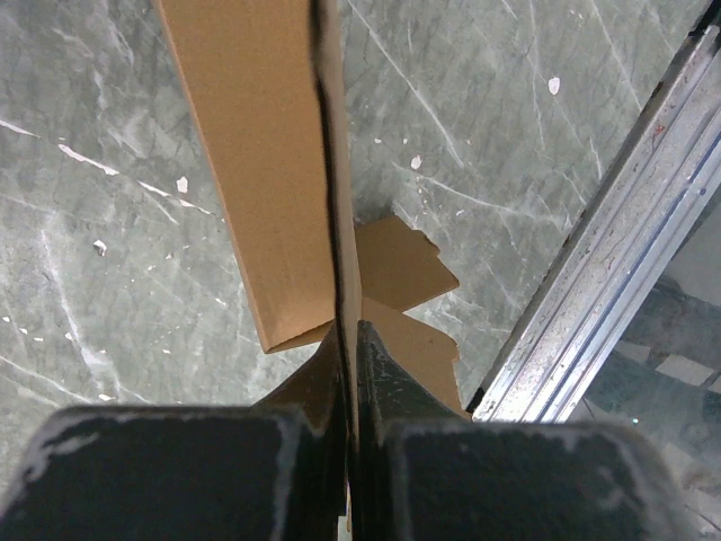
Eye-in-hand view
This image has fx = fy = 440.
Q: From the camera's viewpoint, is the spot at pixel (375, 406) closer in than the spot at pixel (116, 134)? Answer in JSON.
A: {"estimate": true}
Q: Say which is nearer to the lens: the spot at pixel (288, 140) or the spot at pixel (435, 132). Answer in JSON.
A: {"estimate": "spot at pixel (288, 140)"}
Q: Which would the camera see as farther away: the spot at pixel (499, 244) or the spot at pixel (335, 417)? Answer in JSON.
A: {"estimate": "spot at pixel (499, 244)"}
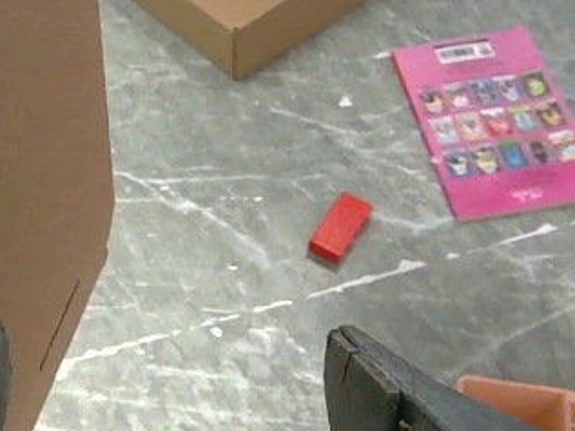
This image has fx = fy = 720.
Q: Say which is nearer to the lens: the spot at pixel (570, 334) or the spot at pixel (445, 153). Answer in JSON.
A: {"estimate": "spot at pixel (570, 334)"}
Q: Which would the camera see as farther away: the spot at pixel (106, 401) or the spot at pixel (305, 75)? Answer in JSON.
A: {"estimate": "spot at pixel (305, 75)"}
